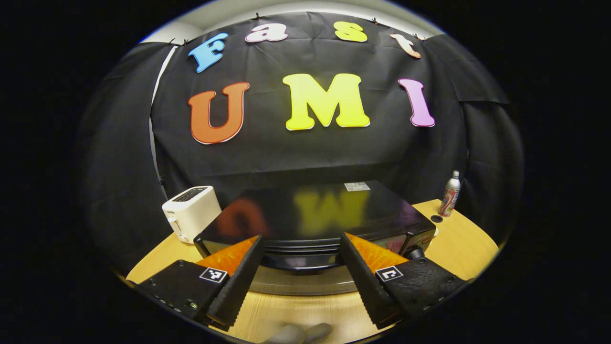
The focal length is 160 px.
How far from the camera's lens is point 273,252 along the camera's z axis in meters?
0.141

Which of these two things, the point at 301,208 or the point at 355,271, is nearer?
the point at 355,271

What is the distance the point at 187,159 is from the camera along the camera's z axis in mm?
544

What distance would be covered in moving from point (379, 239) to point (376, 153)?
505 mm

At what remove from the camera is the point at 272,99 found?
1.725ft

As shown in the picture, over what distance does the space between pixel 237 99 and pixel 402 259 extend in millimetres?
705

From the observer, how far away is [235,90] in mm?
504

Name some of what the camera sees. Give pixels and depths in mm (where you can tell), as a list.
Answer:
- glass door [305,285]
- white toaster [191,212]: 329 mm
- black electric oven [310,215]: 202 mm

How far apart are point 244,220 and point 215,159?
0.485 meters

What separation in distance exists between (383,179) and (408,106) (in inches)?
16.18

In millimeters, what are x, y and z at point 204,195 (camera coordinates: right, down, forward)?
(-324, 74, 414)

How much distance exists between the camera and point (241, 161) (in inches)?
22.34

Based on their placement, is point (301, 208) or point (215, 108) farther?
point (215, 108)

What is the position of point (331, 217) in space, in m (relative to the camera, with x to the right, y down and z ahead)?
(0.035, 0.062, 0.191)

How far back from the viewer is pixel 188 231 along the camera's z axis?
31.4 cm

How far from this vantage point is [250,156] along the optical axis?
566mm

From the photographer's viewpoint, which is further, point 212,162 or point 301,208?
point 212,162

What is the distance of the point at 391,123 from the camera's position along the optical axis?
533 millimetres
